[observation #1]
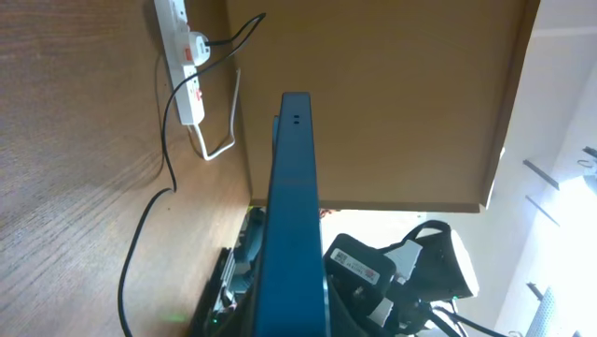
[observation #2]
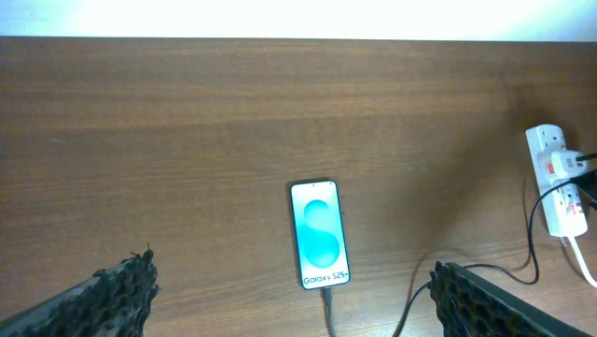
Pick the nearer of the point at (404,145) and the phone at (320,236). Should be the phone at (320,236).
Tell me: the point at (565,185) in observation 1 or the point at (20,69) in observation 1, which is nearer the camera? The point at (20,69) in observation 1 is closest.
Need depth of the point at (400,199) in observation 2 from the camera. Somewhere near 514 mm.
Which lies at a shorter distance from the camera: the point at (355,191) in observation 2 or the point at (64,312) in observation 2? Closer: the point at (64,312) in observation 2
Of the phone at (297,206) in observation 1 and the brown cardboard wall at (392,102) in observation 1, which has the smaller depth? Looks like the phone.
